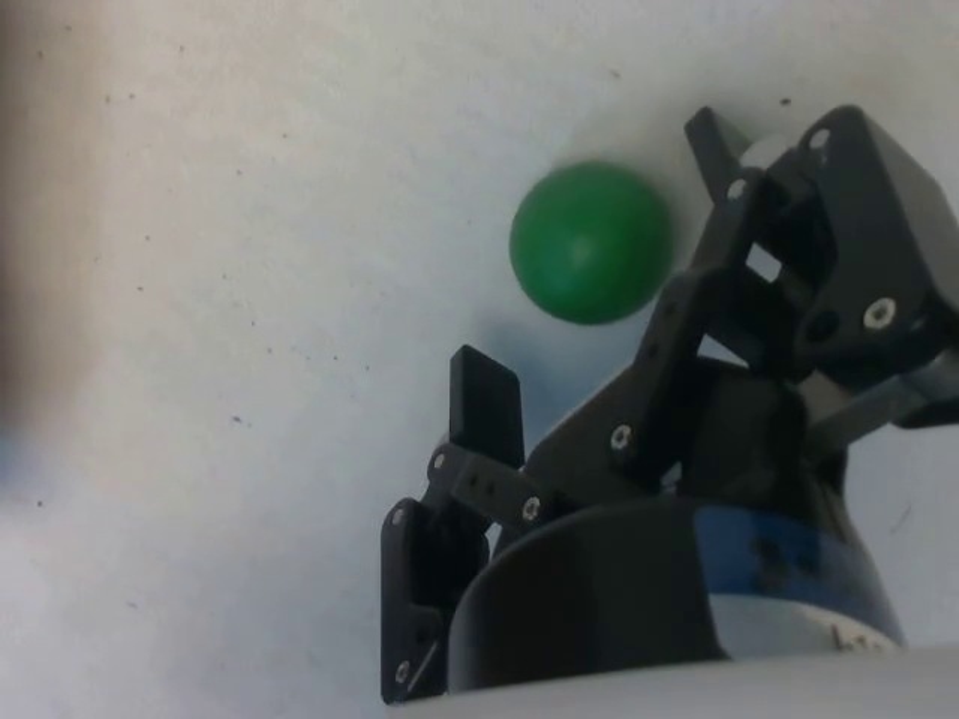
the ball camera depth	0.228m.
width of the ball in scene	0.043m.
